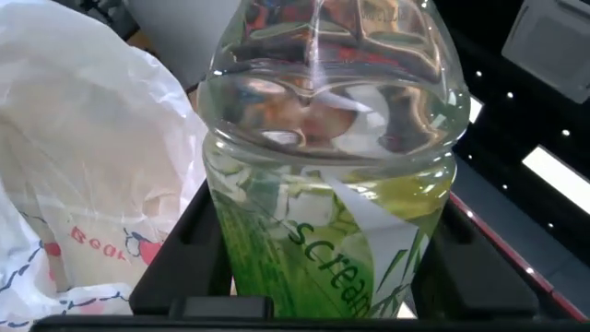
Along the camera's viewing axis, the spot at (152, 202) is three hundred thirty-seven millimetres out.
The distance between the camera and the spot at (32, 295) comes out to one hundred sixty-seven millimetres.
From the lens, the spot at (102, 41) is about two hundred eighty-four millimetres away.
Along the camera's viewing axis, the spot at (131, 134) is three hundred thirty-seven millimetres out.
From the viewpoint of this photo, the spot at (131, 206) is three hundred thirty-two millimetres away.
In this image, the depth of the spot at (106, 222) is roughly three hundred one millimetres.
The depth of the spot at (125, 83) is three hundred eleven millimetres.
